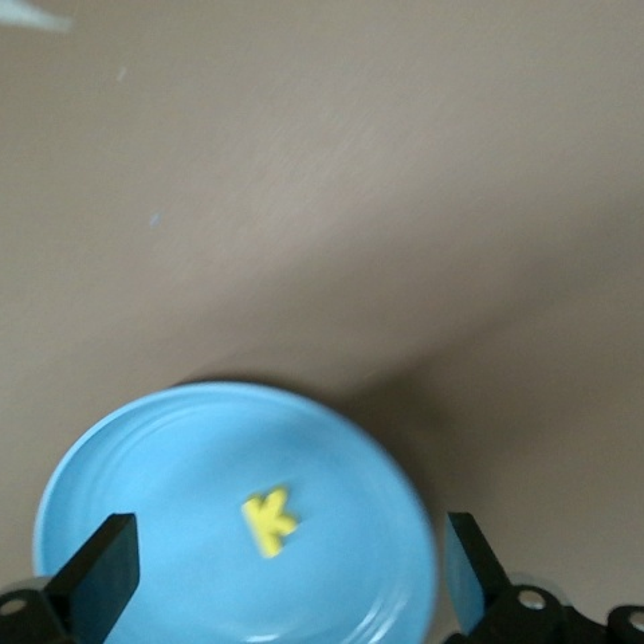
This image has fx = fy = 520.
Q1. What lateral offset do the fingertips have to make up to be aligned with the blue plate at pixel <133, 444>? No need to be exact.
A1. Left by 9 cm

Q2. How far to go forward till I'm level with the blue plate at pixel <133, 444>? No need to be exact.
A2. 9 cm

